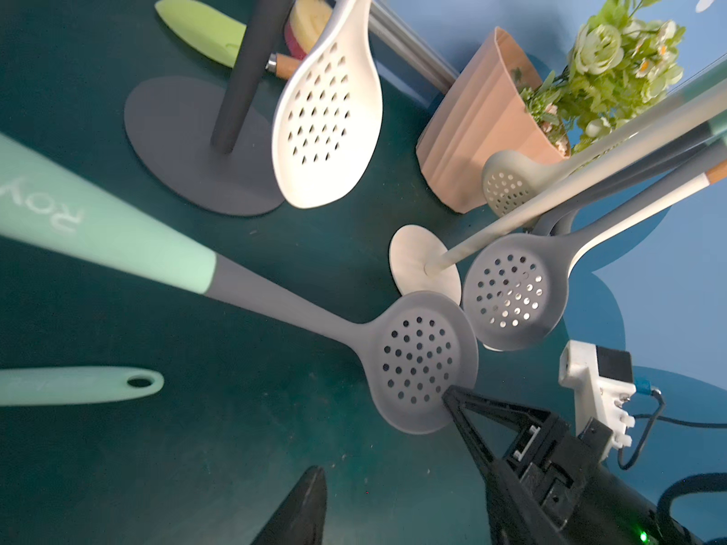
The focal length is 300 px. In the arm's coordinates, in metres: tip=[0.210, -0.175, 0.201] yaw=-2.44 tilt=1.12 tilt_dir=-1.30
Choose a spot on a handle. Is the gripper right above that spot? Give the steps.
Handle: at (53, 384)
Where the gripper would land: (235, 468)
Error right in the picture: about -0.108 m
Error up in the picture: about 0.040 m
Picture right, in the arm's axes = (cos(yaw), sin(yaw)) = (cos(-2.44), sin(-2.44)) = (-0.764, -0.645)
Picture up, in the arm's axes = (-sin(yaw), cos(yaw)) = (0.645, -0.764)
Move = error right * picture right + error up * picture up = -0.108 * (-0.764, -0.645) + 0.040 * (0.645, -0.764) = (0.108, 0.039) m
New position = tip + move = (0.210, -0.175) + (0.108, 0.039) = (0.318, -0.136) m
Distance to move = sqrt(0.108^2 + 0.039^2) = 0.115 m
Lined up (within 0.02 m)? 0.115 >= 0.02, so no
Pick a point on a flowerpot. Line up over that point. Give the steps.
Flowerpot: at (480, 123)
Where the gripper would land: (235, 468)
Error right in the picture: about 0.177 m
Error up in the picture: about 0.386 m
Picture right, in the arm's axes = (cos(yaw), sin(yaw)) = (cos(-2.44), sin(-2.44)) = (-0.764, -0.645)
Picture up, in the arm's axes = (-sin(yaw), cos(yaw)) = (0.645, -0.764)
Move = error right * picture right + error up * picture up = 0.177 * (-0.764, -0.645) + 0.386 * (0.645, -0.764) = (0.114, -0.409) m
New position = tip + move = (0.210, -0.175) + (0.114, -0.409) = (0.324, -0.584) m
Distance to move = sqrt(0.114^2 + (-0.409)^2) = 0.425 m
Lined up to begin with (within 0.02 m)? 0.425 >= 0.02, so no
